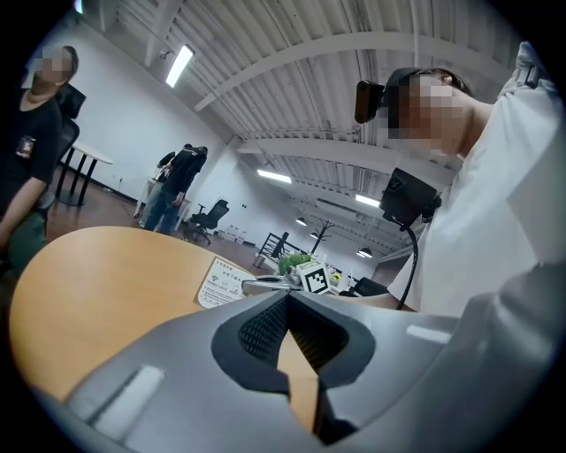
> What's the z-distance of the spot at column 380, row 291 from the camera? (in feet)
Roughly 3.3 feet
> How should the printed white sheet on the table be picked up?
Grip it gently by an edge so it doesn't crease or tear.
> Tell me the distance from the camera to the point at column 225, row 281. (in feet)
Roughly 0.9 feet
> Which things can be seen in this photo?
A gripper, a wooden-topped table, a printed white sheet, a black-and-white square marker, some greenery, office chairs, ceiling lights and several people are in view.
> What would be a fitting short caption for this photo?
Gripper at a table in an open office
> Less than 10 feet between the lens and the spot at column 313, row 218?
No
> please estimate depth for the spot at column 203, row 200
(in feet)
Roughly 11.8 feet
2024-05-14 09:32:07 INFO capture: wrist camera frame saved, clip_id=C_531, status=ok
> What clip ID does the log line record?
The log line records the clip ID C_531.
